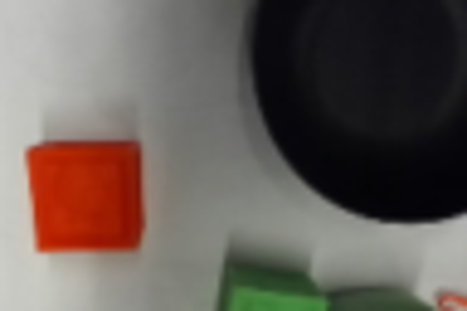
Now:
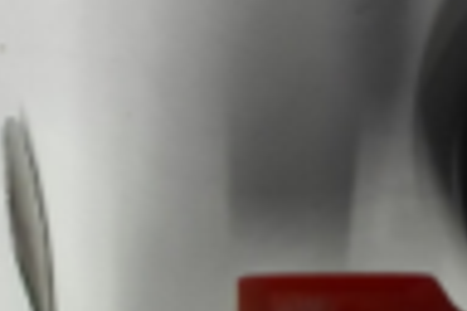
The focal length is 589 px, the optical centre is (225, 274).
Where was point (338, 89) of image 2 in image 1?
[179, 10]
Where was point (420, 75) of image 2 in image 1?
[243, 1]
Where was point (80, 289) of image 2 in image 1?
out of view
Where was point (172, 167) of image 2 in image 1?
[48, 71]
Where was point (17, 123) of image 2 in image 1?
out of view
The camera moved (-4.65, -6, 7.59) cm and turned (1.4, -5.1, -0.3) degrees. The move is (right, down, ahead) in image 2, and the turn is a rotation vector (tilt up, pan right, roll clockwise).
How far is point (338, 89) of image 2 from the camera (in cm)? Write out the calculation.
Same point in image 1: (179, 10)
Lens distortion: small
Corrected for the turn = (179, 10) rotated by (-1.4, 5.1, 0.3) degrees = (233, 28)
Shift in x = 233 - 338 = -105 px
Pixels from centre = 233 - 225 = 8 px
Depth = (focal length * move right - pixels from centre * move ahead) / shift = (589 * (-4.65) - 8 * 7.59) / (-105) = (-2738.85 - 60.72) / (-105) = -2799.57 / (-105) = 26.7 cm
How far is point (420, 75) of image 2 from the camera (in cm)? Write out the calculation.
Same point in image 1: (243, 1)
Lens distortion: small
Corrected for the turn = (243, 1) rotated by (-1.4, 5.1, 0.3) degrees = (297, 17)
Shift in x = 297 - 420 = -123 px
Pixels from centre = 297 - 225 = 72 px
Depth = (focal length * move right - pixels from centre * move ahead) / shift = (589 * (-4.65) - 72 * 7.59) / (-123) = (-2738.85 - 546.48) / (-123) = -3285.33 / (-123) = 26.7 cm
